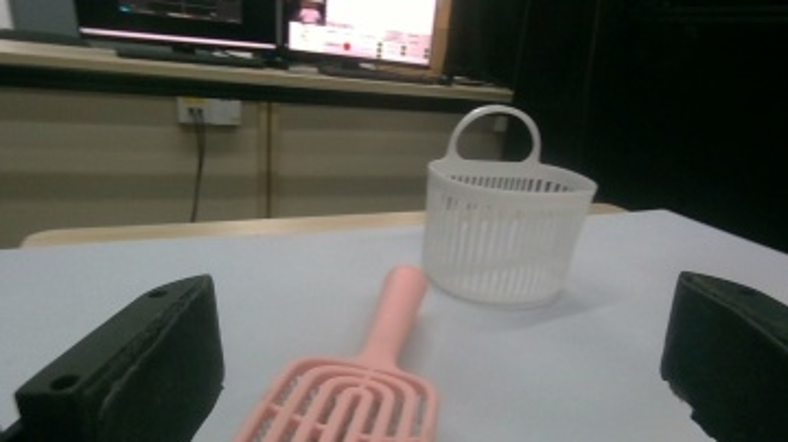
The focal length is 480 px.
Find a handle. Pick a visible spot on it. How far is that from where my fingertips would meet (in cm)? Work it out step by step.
Where the fingertips would meet: at (435, 294), depth ≈ 11.4 cm
Handle: at (406, 283), depth ≈ 32.0 cm
Forward = object depth − fingertip depth = 32.0 − 11.4 = 20.6 cm
Right of the fingertips ≈ -0.2 cm
Down from the fingertips ≈ 0.6 cm
Distance = √(forward² + right² + down²) = √(20.6² + (-0.2)² + 0.6²) = 20.6 cm
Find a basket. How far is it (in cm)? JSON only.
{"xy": [508, 208], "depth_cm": 33.7}
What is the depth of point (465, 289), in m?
0.373
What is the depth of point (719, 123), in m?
1.226
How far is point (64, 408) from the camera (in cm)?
5.5
